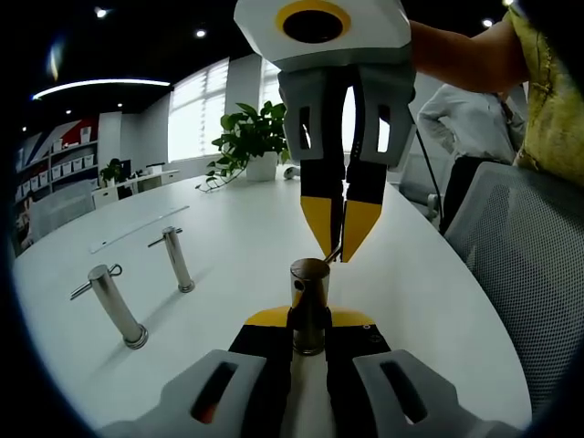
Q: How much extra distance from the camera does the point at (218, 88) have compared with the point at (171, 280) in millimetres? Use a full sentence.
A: The range offset of the point at (218, 88) beyond the point at (171, 280) is 2238 millimetres.
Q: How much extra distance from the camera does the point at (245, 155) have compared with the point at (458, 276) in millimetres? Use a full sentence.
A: The range offset of the point at (245, 155) beyond the point at (458, 276) is 517 millimetres.
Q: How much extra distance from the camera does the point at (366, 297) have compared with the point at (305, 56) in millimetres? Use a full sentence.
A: The range offset of the point at (366, 297) beyond the point at (305, 56) is 88 millimetres.
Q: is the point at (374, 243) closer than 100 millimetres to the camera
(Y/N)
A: N
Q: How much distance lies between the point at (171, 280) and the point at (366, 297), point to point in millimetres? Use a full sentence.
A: A straight line from the point at (171, 280) to the point at (366, 297) would be 199 millimetres long.
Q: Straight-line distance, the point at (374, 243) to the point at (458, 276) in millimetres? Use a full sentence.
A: The point at (374, 243) and the point at (458, 276) are 128 millimetres apart.
